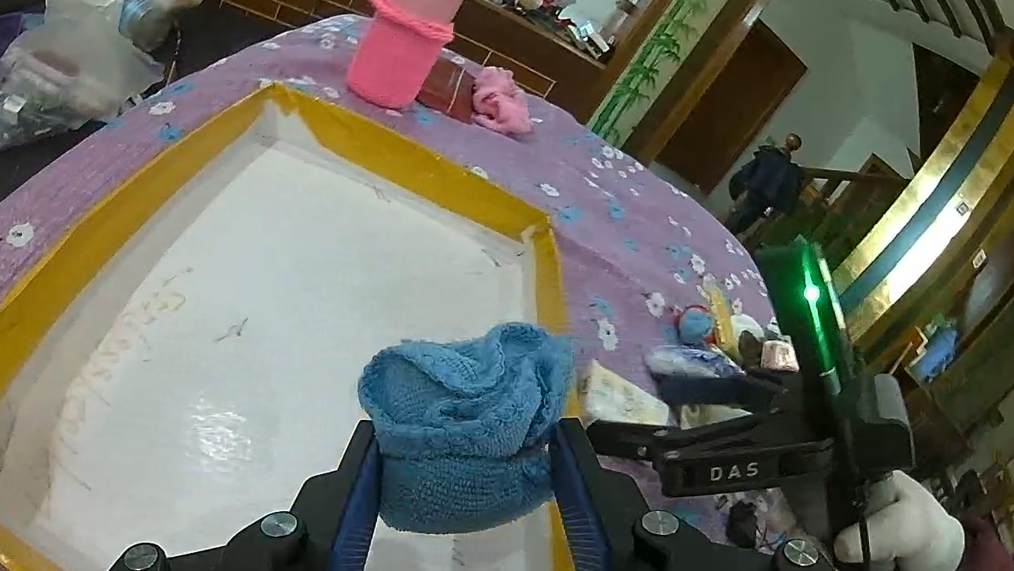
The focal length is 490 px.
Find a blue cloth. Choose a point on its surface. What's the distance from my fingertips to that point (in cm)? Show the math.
Where the fingertips would meet: at (465, 435), depth ≈ 13.1 cm
Blue cloth: at (463, 417), depth ≈ 11.0 cm
Ahead = object depth − fingertip depth = 11.0 − 13.1 = -2.1 cm
Right of the fingertips ≈ -0.1 cm
Down from the fingertips ≈ -1.0 cm
Straight-line distance = √(ahead² + right² + down²) = √((-2.1)² + (-0.1)² + (-1.0)²) = 2.3 cm
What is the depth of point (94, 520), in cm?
11.9
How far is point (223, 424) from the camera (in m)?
0.173
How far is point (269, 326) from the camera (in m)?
0.216
